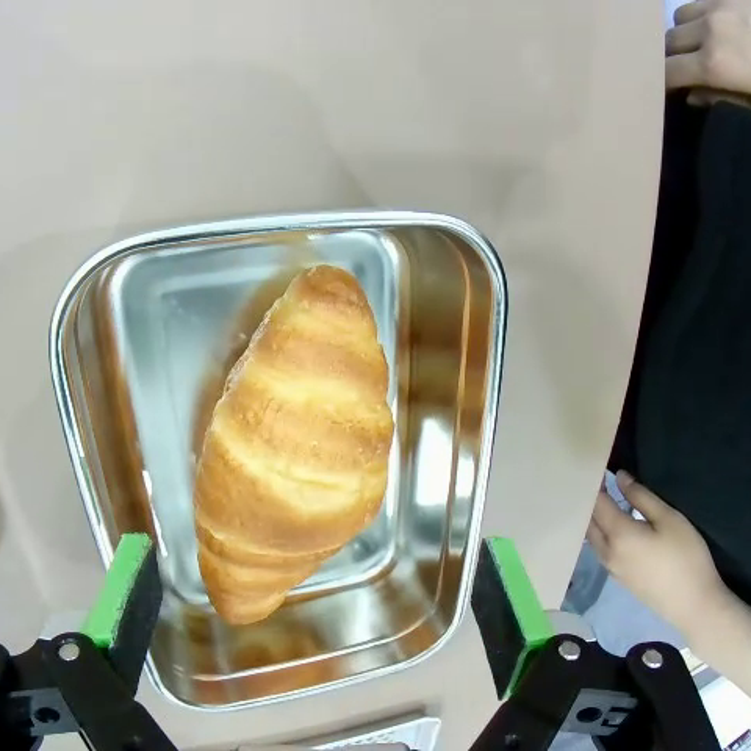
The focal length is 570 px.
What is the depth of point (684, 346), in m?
0.300
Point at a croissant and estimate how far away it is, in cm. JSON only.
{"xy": [294, 440], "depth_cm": 17.2}
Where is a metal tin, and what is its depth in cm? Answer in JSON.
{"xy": [451, 471], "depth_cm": 20.1}
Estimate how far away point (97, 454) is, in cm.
15.7
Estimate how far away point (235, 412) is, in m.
0.176
